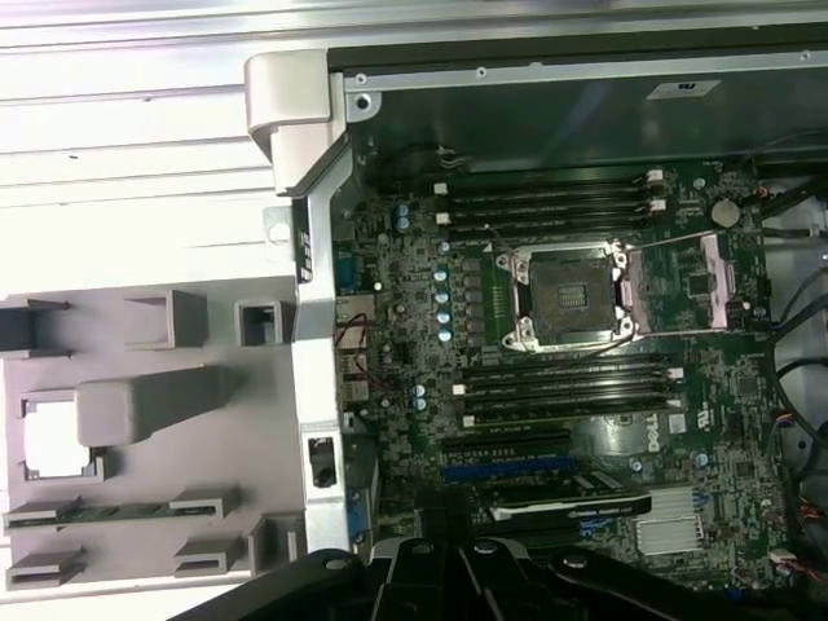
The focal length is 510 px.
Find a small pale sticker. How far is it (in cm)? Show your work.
Location: (670, 89)
Endpoints: (650, 92), (711, 88)
Apparent size = sqrt((711 - 650)^2 + (92 - 88)^2) = 61 px
Actual size ≈ 3.0 cm
Distance from the camera = focal length * actual size / apparent size = 510 * 3.0 / 61 = 25.1 cm
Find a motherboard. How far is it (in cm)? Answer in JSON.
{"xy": [550, 339], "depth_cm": 35.8}
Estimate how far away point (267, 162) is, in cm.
37.7
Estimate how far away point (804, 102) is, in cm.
27.1
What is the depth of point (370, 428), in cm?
35.6
